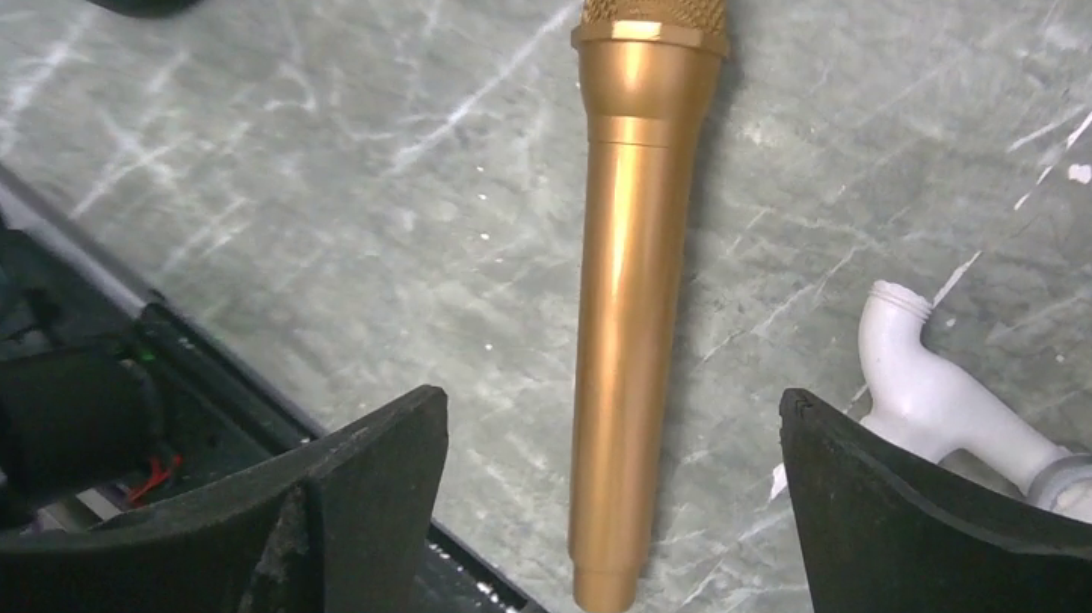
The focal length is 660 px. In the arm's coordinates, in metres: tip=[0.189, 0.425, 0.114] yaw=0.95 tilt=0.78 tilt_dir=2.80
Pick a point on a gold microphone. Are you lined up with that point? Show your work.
Gold microphone: at (636, 292)
Going straight down, the gripper lands at: (694, 336)
Offset right in the picture ≈ -0.013 m
Offset up in the picture ≈ 0.019 m
Picture right, in the arm's axes = (cos(yaw), sin(yaw)) = (cos(0.95), sin(0.95)) = (0.582, 0.813)
Picture up, in the arm's axes = (-sin(yaw), cos(yaw)) = (-0.813, 0.582)
Move = offset right * picture right + offset up * picture up = -0.013 * (0.582, 0.813) + 0.019 * (-0.813, 0.582) = (-0.023, 0.000) m
Goal = tip + move = (0.189, 0.425) + (-0.023, 0.000) = (0.166, 0.425) m
Distance to move = sqrt((-0.023)^2 + 0.000^2) = 0.023 m
Lined up (within 0.02 m)? 0.023 >= 0.02, so no
